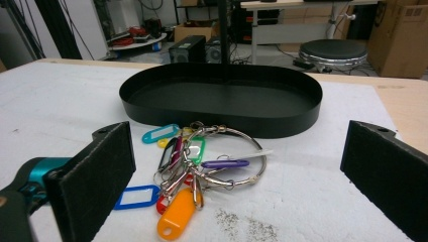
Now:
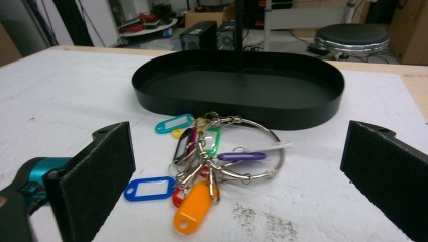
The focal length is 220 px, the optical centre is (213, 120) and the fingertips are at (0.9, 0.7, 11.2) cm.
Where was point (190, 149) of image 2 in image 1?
[175, 158]
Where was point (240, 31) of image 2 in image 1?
[226, 45]
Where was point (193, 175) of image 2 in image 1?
[177, 183]
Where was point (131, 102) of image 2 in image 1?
[118, 113]
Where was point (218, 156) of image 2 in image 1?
[202, 164]
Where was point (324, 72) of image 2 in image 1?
[304, 83]
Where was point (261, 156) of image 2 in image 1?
[244, 163]
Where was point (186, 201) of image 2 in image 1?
[170, 208]
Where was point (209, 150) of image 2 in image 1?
[194, 159]
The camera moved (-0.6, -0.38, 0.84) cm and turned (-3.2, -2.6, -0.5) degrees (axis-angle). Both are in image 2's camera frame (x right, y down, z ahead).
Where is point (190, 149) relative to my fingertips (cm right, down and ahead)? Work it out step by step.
Match in image 1: (175, 158)
Lens distortion: small
With the camera's turn undone = (175, 158) rotated by (3.2, 2.6, 0.5) degrees = (185, 145)
Parallax in x = 185 - 190 = -5 px, too small to triangulate
Depth by eye: about 21.7 cm
Right of the camera = (x - centre x) * depth / focal length = (190 - 213) * 21.7 / 220 = -2.3 cm
Down from the camera = (y - centre y) * depth / focal length = (149 - 120) * 21.7 / 220 = 2.9 cm
Offset = (right, down, depth) - fingertips = (-2.3, 2.9, 21.7) - (0.9, 0.7, 11.2) = (-3.2, 2.2, 10.5) cm
Would closing now pinch that exact spot? no
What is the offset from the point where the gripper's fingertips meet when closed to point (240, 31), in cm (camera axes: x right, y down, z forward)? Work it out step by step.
Match in image 1: (226, 45)
Lens distortion: small
With the camera's turn undone = (226, 45) rotated by (3.2, 2.6, 0.5) degrees = (237, 31)
Parallax in x = 237 - 240 = -3 px, too small to triangulate
Depth by eye: about 33.7 cm
Right of the camera = (x - centre x) * depth / focal length = (240 - 213) * 33.7 / 220 = 4.1 cm
Down from the camera = (y - centre y) * depth / focal length = (31 - 120) * 33.7 / 220 = -13.6 cm
Offset = (right, down, depth) - fingertips = (4.1, -13.6, 33.7) - (0.9, 0.7, 11.2) = (3.2, -14.3, 22.5) cm
Would closing now pinch that exact spot? no
